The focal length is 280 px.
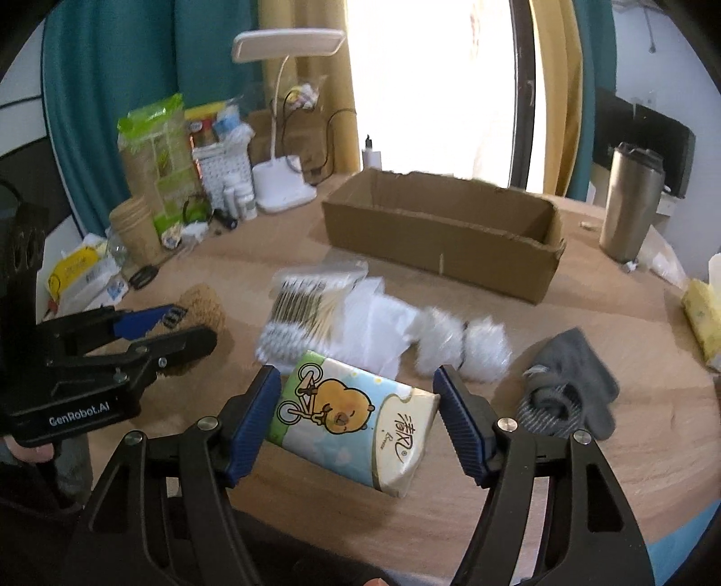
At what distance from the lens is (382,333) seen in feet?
0.648

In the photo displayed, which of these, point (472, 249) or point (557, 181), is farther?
point (557, 181)

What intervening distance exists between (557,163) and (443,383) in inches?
41.65

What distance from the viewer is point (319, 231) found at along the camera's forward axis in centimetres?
38.7

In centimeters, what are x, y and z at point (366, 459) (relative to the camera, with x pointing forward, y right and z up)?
(9.1, 0.4, -6.2)

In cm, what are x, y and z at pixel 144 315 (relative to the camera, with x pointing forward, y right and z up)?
(15.1, -14.7, -1.4)

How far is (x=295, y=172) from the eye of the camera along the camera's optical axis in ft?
1.552

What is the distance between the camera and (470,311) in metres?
0.243

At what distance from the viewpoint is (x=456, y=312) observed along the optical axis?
0.800 ft

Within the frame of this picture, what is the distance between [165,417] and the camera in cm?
18.2

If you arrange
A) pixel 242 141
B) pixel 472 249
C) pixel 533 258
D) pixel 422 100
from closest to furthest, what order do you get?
pixel 533 258 → pixel 472 249 → pixel 242 141 → pixel 422 100

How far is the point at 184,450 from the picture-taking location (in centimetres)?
5.8

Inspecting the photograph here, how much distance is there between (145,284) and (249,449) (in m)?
0.387

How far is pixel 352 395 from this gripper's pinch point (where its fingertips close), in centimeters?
2.3

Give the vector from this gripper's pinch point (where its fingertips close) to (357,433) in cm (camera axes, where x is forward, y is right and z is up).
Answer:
(-3.2, -0.1, -1.7)

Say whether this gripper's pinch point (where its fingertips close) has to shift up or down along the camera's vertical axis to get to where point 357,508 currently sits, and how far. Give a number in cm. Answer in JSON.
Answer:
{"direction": "down", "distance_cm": 9.2}

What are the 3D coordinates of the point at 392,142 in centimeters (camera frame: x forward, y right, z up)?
(123.2, 17.9, 75.9)

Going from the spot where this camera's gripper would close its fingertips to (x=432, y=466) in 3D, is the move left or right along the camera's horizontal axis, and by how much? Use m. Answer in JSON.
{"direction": "right", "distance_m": 0.047}

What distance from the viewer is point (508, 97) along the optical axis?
35.11 inches

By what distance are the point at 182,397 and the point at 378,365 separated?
6.84 inches

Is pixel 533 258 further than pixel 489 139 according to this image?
No

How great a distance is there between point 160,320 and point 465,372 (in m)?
0.207

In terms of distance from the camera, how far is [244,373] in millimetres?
217

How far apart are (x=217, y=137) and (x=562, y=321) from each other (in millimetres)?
589

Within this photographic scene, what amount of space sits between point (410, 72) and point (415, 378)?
1.340m

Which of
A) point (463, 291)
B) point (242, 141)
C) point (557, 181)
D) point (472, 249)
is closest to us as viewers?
point (472, 249)
